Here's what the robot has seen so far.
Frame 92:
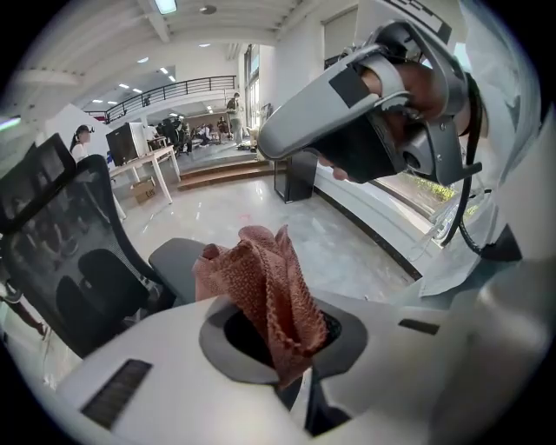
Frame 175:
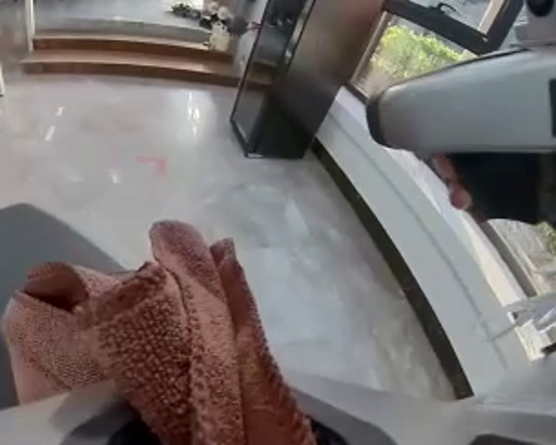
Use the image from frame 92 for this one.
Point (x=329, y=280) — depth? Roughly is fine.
Approx. 0.9 meters
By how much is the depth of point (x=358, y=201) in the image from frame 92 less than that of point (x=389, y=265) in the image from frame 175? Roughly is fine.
0.2 meters
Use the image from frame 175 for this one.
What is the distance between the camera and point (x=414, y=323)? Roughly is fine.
Approx. 1.3 meters
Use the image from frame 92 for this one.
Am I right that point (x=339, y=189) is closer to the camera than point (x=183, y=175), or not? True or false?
True
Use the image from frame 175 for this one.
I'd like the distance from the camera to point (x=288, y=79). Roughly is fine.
Approx. 1.3 meters
